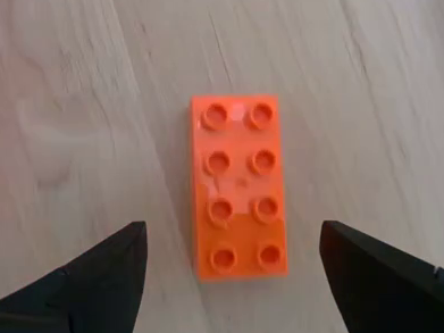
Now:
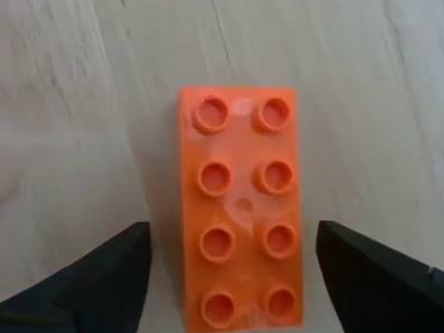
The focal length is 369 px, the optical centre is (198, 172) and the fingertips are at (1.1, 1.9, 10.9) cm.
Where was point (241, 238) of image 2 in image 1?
[238, 208]
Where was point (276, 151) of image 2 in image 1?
[264, 142]
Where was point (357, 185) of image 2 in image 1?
[329, 170]
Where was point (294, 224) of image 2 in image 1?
[278, 197]
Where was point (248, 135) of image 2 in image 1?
[242, 131]
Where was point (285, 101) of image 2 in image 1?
[270, 105]
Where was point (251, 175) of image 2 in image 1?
[245, 161]
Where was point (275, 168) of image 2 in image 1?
[263, 155]
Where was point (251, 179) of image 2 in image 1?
[245, 163]
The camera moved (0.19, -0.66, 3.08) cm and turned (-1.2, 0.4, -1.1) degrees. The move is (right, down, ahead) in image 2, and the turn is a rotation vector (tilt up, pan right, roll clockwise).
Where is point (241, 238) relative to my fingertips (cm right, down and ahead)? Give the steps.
Same point in image 1: (238, 208)
Lens distortion: small
Without the rotation = (238, 208) rotated by (1.2, -0.4, 1.1) degrees = (235, 201)
Disparity in y = 201 - 238 = -37 px
Pixels from centre = 201 - 172 = 29 px
Depth = (focal length × move down - pixels from centre × move ahead) / disparity = (369 × (-0.66) - 29 × 3.08) / (-37) = (-243.54 - 89.32) / (-37) = -332.86 / (-37) = 9.0 cm
Right of the camera = (x - centre x) × depth / focal length = (241 - 198) × 9.0 / 369 = 1.0 cm
Down from the camera = (y - centre y) × depth / focal length = (238 - 172) × 9.0 / 369 = 1.6 cm
Offset = (right, down, depth) - fingertips = (1.0, 1.6, 9.0) - (1.1, 1.9, 10.9) = (-0.1, -0.3, -1.9) cm
If I closed now, would that point be between the fingertips? yes
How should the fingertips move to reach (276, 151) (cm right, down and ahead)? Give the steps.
Same point in image 1: (264, 142)
Lens distortion: small, but the parallax is too slight for a reliable depth
Depth by eye ≈ 9.0 cm
Right of the camera = (x - centre x) × depth / focal length = (276 - 198) × 9.0 / 369 = 1.9 cm
Down from the camera = (y - centre y) × depth / focal length = (151 - 172) × 9.0 / 369 = -0.5 cm
Offset = (right, down, depth) - fingertips = (1.9, -0.5, 9.0) - (1.1, 1.9, 10.9) = (0.8, -2.4, -1.9) cm
If I closed now, would that point be between the fingertips? no
